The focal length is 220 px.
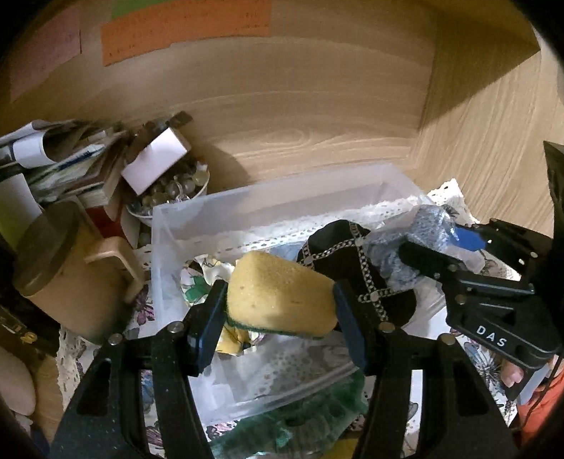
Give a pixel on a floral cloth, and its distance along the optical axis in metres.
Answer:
(200, 277), 0.167 metres

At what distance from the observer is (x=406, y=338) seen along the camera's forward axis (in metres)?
0.063

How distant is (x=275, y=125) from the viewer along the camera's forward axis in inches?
11.12

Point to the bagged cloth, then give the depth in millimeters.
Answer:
[430, 228], 142 millimeters

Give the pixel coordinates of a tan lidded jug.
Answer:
(69, 277)

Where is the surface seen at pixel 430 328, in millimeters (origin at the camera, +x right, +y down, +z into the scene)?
(149, 99, 167)

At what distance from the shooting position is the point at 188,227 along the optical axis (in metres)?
0.187

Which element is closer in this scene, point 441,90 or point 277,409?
point 277,409

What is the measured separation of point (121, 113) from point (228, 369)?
298 mm

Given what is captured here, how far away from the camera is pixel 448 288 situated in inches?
3.83

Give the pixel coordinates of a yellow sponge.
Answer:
[283, 296]

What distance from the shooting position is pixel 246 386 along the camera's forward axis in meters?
0.136

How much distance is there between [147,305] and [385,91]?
439 mm

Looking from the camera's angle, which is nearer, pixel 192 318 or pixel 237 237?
pixel 192 318

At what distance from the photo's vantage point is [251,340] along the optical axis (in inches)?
5.81

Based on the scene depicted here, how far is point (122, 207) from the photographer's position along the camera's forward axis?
0.632ft

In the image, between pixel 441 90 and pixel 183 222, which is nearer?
pixel 183 222

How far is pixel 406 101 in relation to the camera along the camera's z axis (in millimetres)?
305

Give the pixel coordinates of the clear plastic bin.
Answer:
(197, 220)

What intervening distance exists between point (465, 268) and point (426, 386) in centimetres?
8.7

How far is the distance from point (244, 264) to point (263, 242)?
0.432 ft

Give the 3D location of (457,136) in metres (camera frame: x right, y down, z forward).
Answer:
(0.313, -0.166, 0.272)
